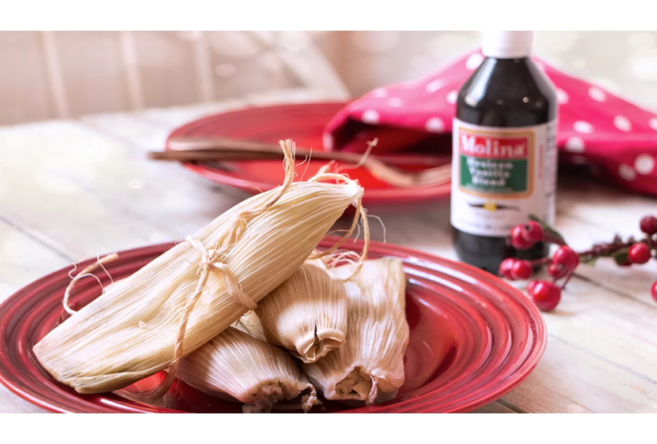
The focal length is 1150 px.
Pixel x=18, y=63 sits 46.1 in from the camera.
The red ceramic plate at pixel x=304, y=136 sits 36.2 in from the camera.
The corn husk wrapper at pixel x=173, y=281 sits 21.0 in from the camera.
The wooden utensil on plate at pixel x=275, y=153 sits 30.9 in from the camera.
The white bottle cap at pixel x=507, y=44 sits 24.9 in from the camera.
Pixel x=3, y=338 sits 21.5 in from the camera.
